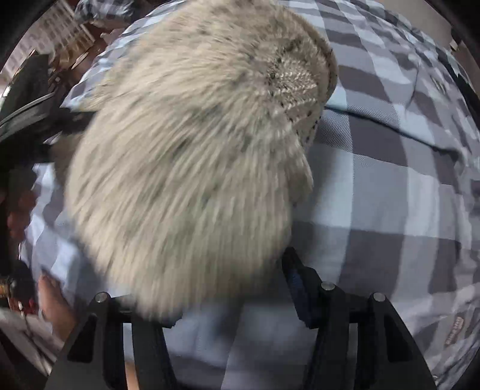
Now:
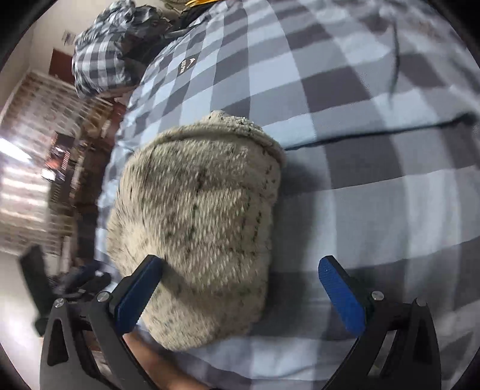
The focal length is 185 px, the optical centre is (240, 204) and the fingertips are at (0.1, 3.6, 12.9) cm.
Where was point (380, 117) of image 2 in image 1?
[397, 119]
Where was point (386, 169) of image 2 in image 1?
[395, 156]
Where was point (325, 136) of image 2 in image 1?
[354, 111]
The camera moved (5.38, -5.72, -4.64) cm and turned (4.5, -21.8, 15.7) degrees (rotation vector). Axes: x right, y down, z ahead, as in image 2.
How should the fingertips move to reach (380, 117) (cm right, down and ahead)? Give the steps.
Match in image 1: (397, 119)
Lens distortion: too large to triangulate
Estimated depth ≈ 12.1 cm
Right of the camera ≈ 13.1 cm
Down from the camera ≈ -8.1 cm
Offset = (right, down, depth) - fingertips = (13.1, -8.1, 12.1) - (0.1, 3.6, 12.9) = (13.0, -11.7, -0.8) cm
Between the fingers? no
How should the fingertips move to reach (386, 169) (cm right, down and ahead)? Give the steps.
Match in image 1: (395, 156)
Lens distortion: too large to triangulate
Estimated depth ≈ 12.1 cm
Right of the camera ≈ 12.6 cm
Down from the camera ≈ -3.1 cm
Offset = (right, down, depth) - fingertips = (12.6, -3.1, 12.1) - (0.1, 3.6, 12.9) = (12.5, -6.7, -0.8) cm
Between the fingers? no
